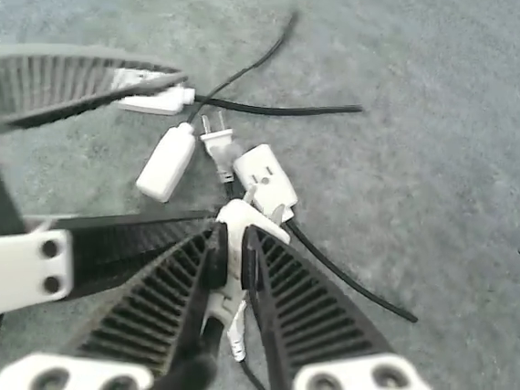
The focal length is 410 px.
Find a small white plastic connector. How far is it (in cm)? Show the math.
Location: (163, 170)
Endpoints: (149, 195), (190, 124)
Size in the image = sqrt((190 - 149)**2 + (195 - 124)**2) = 82 px
Real size ~ 5.7 cm
Depth = focal length * real size / size in the image = 410 * 5.7 / 82 = 28.5 cm
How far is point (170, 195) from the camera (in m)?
0.292
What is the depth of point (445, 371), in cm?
31.2
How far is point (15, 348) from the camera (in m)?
0.277
